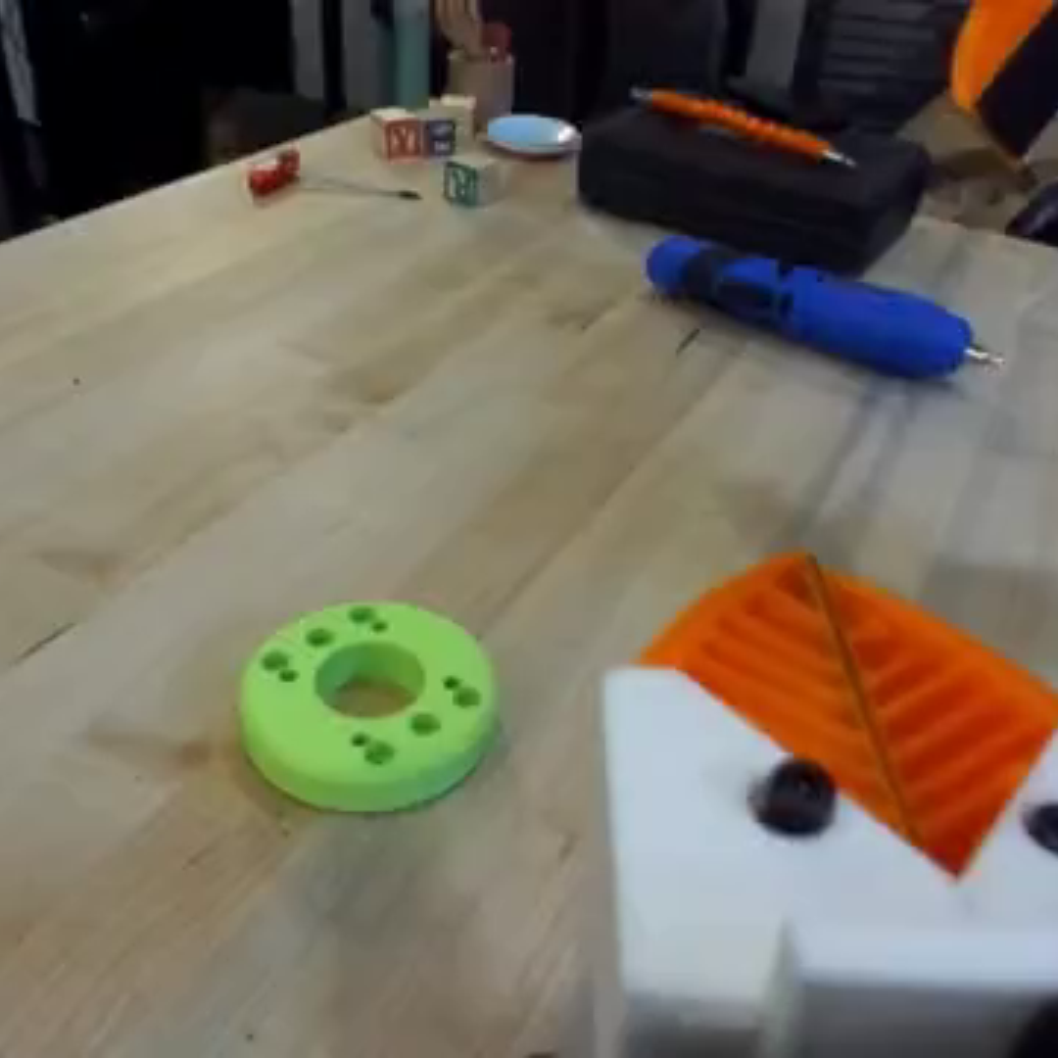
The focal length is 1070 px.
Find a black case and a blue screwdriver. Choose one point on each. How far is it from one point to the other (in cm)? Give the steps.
Black case: at (750, 177), depth ≈ 75.3 cm
Blue screwdriver: at (809, 307), depth ≈ 64.9 cm
Gap across the image ≈ 11.5 cm
Depth gap = 75.3 - 64.9 = 10.4 cm
Distance = sqrt(gap across the image^2 + depth gap^2) = sqrt(11.5^2 + 10.4^2) = 15.5 cm
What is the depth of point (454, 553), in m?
0.47
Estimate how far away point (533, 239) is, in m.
0.78
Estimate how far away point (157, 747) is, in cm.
36.8
